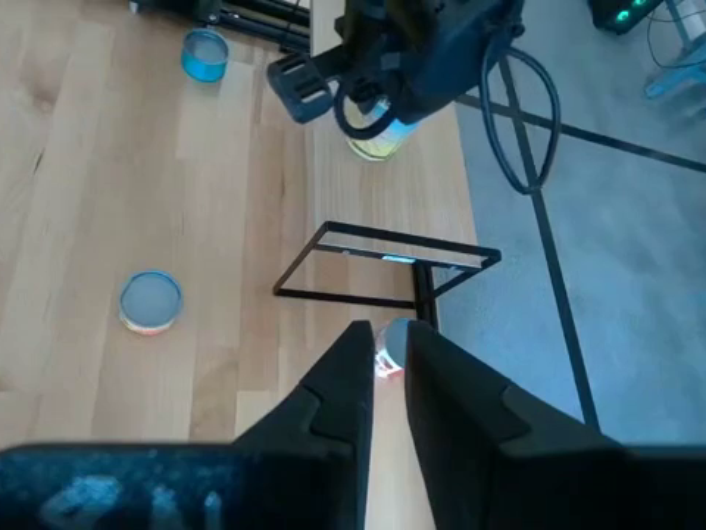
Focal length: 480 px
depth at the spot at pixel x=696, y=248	2.693 metres
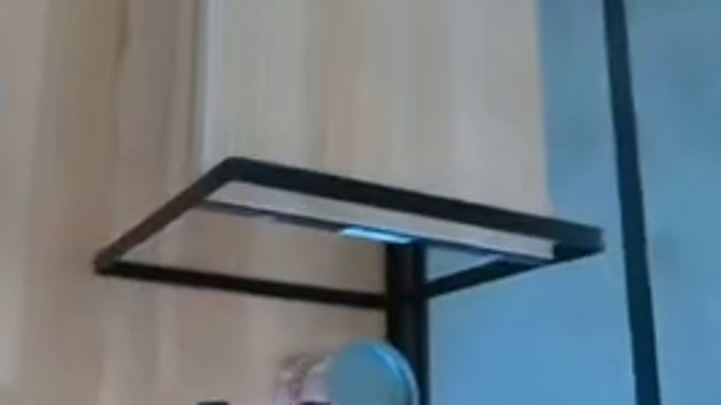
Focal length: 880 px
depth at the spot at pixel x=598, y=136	2.149 metres
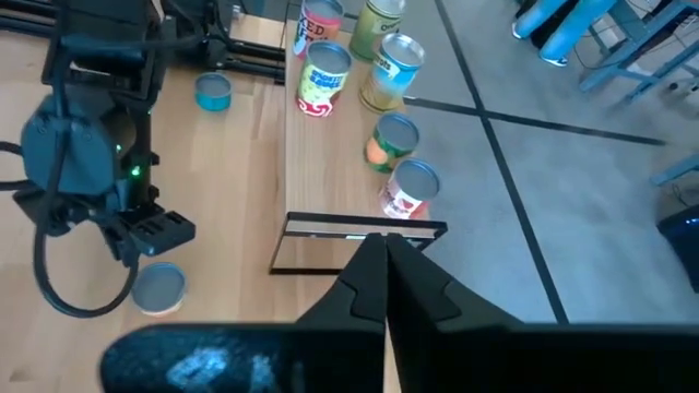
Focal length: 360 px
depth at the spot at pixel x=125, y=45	0.289 metres
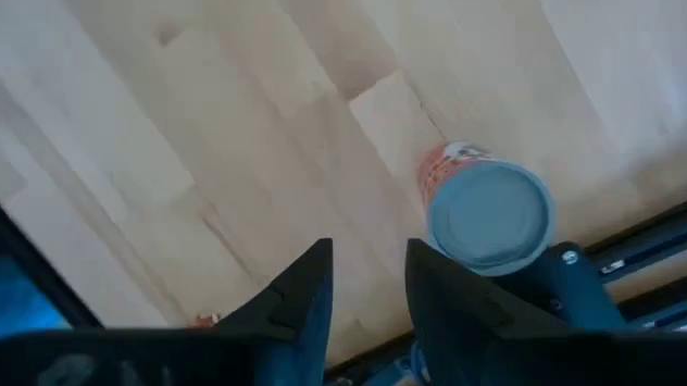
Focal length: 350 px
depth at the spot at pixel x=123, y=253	0.338 metres
